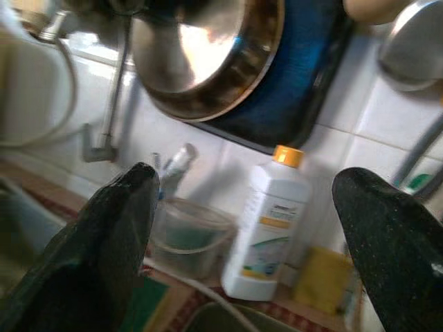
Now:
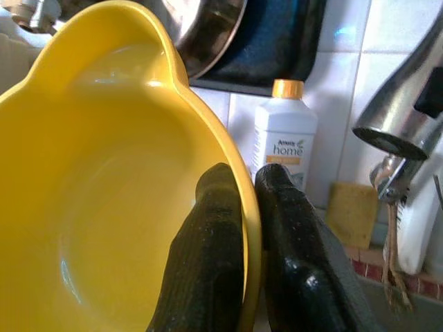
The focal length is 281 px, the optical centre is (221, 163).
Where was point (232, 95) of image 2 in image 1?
[228, 143]
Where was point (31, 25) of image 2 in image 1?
[42, 36]
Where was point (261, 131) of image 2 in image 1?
[257, 191]
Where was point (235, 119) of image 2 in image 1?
[226, 166]
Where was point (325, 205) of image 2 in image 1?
[298, 265]
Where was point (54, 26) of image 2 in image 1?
[63, 39]
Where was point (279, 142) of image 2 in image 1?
[274, 205]
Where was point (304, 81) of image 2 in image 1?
[300, 148]
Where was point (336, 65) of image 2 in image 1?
[329, 139]
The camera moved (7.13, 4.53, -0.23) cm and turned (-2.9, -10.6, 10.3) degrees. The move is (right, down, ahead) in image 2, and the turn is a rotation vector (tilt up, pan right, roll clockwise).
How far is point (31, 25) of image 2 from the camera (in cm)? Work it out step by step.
Same point in image 1: (42, 36)
Lens distortion: small
Corrected for the turn = (42, 36) rotated by (2.9, 10.6, -10.3) degrees = (86, 59)
Disparity in x = 86 - 31 = 55 px
Pixels from centre = 86 - 221 = -135 px
Depth = (focal length × move right - pixels from centre × move ahead) / disparity = (281 × 7.13 - (-135) × (-0.23)) / 55 = (2003.53 - 31.05) / 55 = 1972.48 / 55 = 35.9 cm
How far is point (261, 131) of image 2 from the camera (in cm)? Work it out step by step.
Same point in image 1: (257, 191)
Lens distortion: small
Corrected for the turn = (257, 191) rotated by (2.9, 10.6, -10.3) degrees = (315, 166)
Disparity in x = 315 - 261 = 54 px
Pixels from centre = 315 - 221 = 94 px
Depth = (focal length × move right - pixels from centre × move ahead) / disparity = (281 × 7.13 - 94 × (-0.23)) / 54 = (2003.53 - (-21.62)) / 54 = 2025.15 / 54 = 37.5 cm
